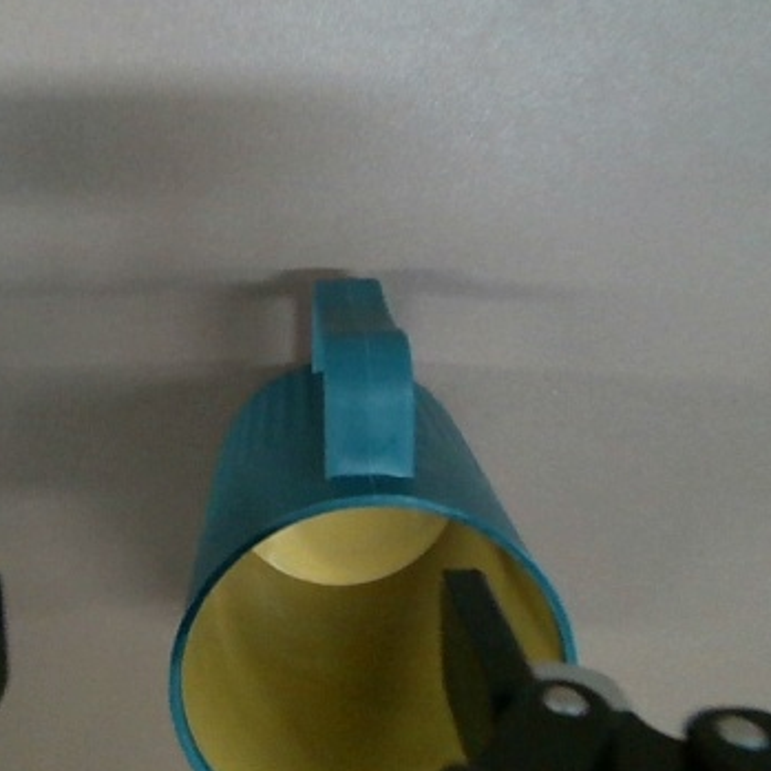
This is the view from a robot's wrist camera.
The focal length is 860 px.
> The distance from the gripper fingertips to the cup at pixel (321, 480) is what (m)? Leave out the unit.
0.029
